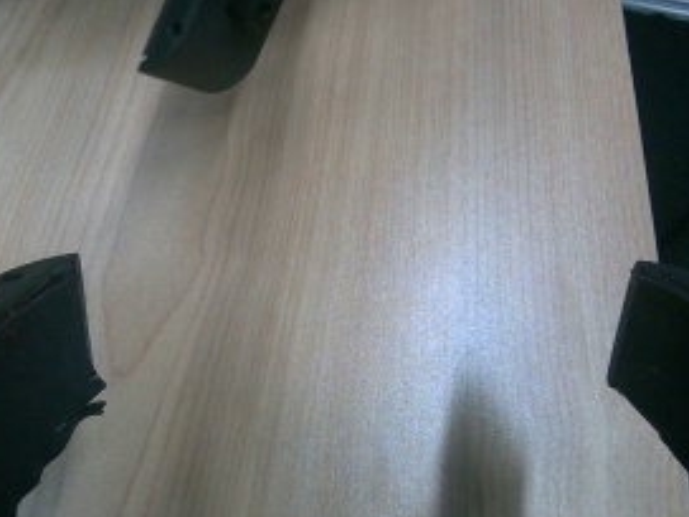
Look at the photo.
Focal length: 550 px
How much is the distance from the spot at pixel column 398, row 487 to the spot at pixel column 110, row 383? [cm]
6.7 centimeters

What is the direct line distance between the spot at pixel column 216, row 421 and the spot at pixel column 611, row 242? [cm]
10.9 centimeters

What's the straight distance from the spot at pixel column 49, row 338 over to the spot at pixel column 350, row 153? [cm]
9.8 centimeters

Need to know the nearer one: the spot at pixel column 49, row 338 or the spot at pixel column 350, row 153.
the spot at pixel column 49, row 338

Which is farther out, the spot at pixel column 110, row 383 or the spot at pixel column 611, row 242?
the spot at pixel column 611, row 242

For my depth test, please say which of the spot at pixel column 594, row 209 and the spot at pixel column 216, row 421 is the farther object.
the spot at pixel column 594, row 209

